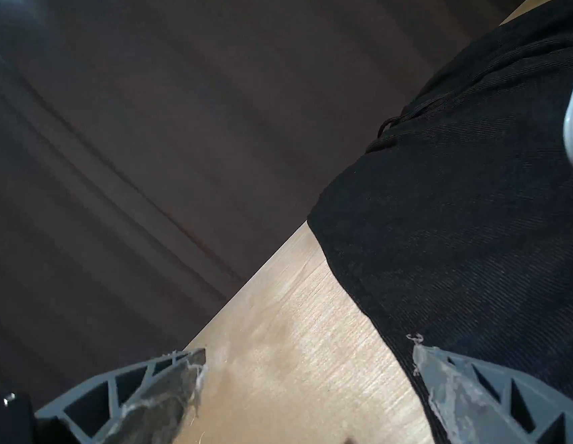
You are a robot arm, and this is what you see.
In this image, the depth of the point at x=213, y=57 is roughly 1082 mm.
The estimated depth of the point at x=38, y=52 from the camera is 1011 mm.
The range from the camera to the point at x=440, y=262 is 169 mm.
The depth of the point at x=242, y=264 is 1162 mm.
Looking through the camera, the point at x=318, y=387 is about 177 mm away.
From where the picture was taken, the point at x=544, y=144 is about 172 mm away.
The distance between the lens and the point at x=220, y=287 is 1155 mm.
